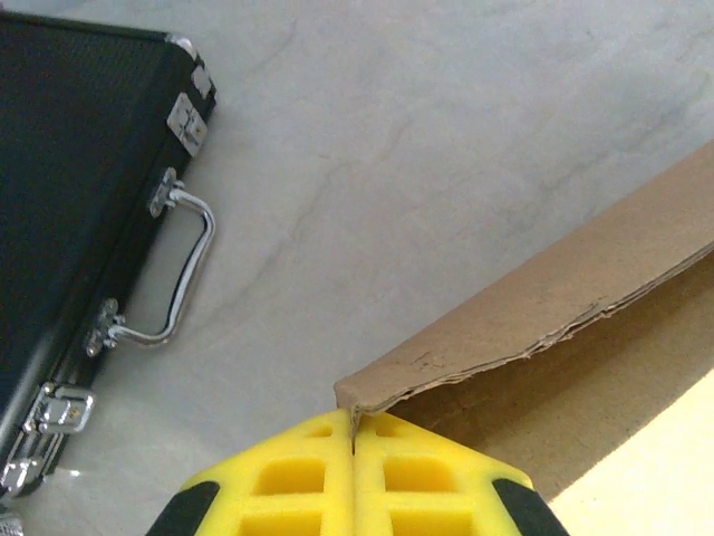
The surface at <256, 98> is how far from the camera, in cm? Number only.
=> 34.6
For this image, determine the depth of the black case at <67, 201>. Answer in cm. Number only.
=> 25.3
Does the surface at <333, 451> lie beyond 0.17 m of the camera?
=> No
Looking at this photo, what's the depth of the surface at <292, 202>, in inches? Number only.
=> 12.2
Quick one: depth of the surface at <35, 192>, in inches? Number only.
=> 10.1
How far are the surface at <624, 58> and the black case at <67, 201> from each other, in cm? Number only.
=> 39.4
